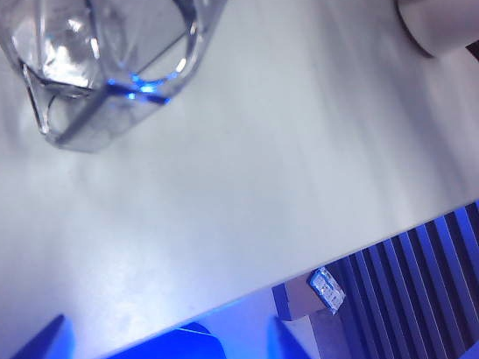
Counting only the direction the gripper points, the white ceramic cup is ahead of the jaw tips by 26.8 centimetres.
Viewed through the wrist-mounted camera, the white ceramic cup is displaced vertically from the gripper's boresight by 3.9 centimetres up.
To bring the tool in line with the white ceramic cup, nudge it right.
